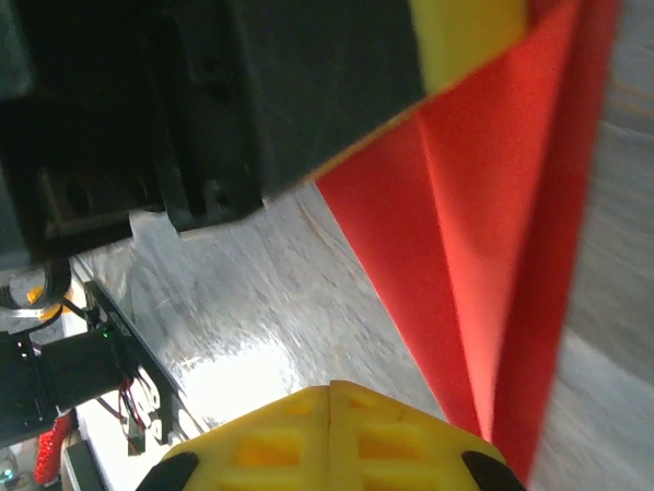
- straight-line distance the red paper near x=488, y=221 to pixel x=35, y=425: 38.1 cm
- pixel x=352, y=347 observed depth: 16.5 cm
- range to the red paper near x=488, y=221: 11.2 cm
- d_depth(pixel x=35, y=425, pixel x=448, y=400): 19.8 cm
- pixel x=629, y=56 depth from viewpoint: 8.4 cm
